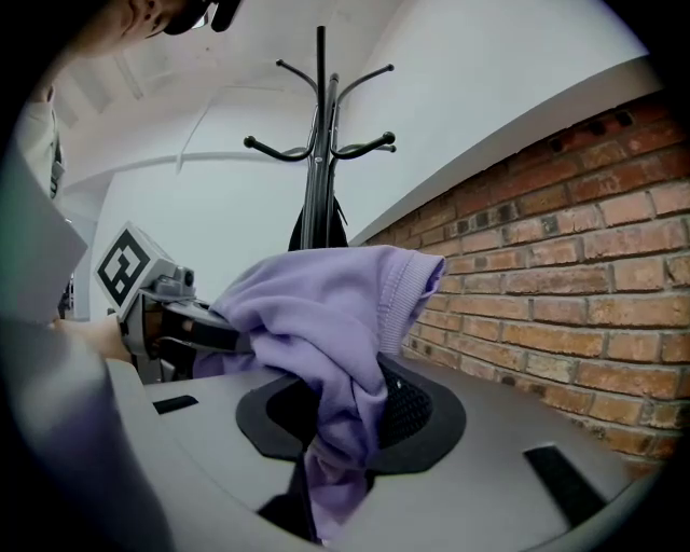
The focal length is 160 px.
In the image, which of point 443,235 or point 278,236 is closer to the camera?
point 443,235

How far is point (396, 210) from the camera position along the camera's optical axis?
581 mm

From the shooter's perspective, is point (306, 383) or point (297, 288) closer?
point (306, 383)

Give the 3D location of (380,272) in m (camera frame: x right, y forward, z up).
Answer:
(0.021, 0.108, 0.001)

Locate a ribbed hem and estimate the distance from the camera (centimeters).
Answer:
(403, 291), 10.4 centimeters

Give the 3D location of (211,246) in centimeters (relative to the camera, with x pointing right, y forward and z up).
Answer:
(-94.8, 92.6, 19.4)

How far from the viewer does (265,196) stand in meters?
1.068

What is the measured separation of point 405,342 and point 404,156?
0.706 metres

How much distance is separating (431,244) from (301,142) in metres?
1.375

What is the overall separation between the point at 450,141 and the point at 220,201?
1381 mm

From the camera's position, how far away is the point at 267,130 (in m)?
1.048

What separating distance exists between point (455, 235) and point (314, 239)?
0.438 metres

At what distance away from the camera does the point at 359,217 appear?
0.833m

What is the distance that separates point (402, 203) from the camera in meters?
0.522

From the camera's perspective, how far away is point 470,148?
24.3cm

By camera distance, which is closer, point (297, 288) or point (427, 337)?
point (297, 288)

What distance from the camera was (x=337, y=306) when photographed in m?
0.100

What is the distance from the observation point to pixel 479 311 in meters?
0.358
